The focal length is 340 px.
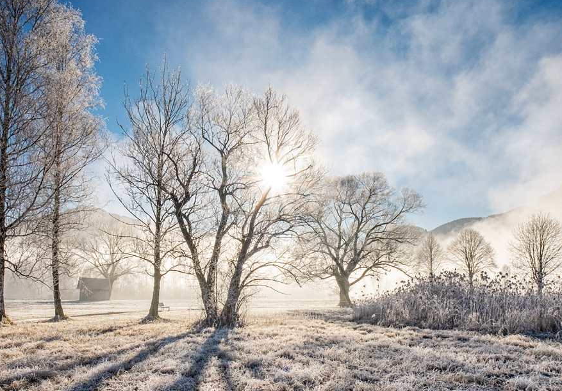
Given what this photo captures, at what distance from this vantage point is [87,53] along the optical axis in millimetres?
14493

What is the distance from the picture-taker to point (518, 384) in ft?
10.6

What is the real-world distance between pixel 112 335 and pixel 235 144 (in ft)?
20.8

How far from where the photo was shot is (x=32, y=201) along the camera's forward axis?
1098cm

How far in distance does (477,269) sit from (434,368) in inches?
1145

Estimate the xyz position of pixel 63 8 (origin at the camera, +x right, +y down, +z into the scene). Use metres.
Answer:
(-7.27, -6.41, 13.54)

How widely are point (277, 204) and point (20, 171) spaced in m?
7.34

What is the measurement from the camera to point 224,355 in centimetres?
572

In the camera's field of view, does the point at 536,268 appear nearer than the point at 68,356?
No

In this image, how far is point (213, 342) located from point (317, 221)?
5955 millimetres

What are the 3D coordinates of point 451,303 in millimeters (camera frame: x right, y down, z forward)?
(4921, 3094, 9036)

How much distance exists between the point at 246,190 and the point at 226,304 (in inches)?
144

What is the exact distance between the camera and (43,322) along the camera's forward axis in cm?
1237

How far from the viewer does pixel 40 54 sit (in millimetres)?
12410

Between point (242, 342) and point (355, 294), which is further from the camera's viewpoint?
point (355, 294)

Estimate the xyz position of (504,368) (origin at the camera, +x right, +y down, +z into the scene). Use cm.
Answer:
(287, 223, 391)

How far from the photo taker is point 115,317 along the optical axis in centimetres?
1558

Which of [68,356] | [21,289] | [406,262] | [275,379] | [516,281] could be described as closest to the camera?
[275,379]

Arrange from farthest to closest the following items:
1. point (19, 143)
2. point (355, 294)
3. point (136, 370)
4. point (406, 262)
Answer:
point (406, 262) > point (355, 294) > point (19, 143) > point (136, 370)

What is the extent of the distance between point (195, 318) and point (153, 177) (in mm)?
4847

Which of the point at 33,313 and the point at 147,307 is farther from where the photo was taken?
the point at 147,307

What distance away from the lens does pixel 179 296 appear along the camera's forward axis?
70778 millimetres

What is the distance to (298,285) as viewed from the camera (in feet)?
35.9
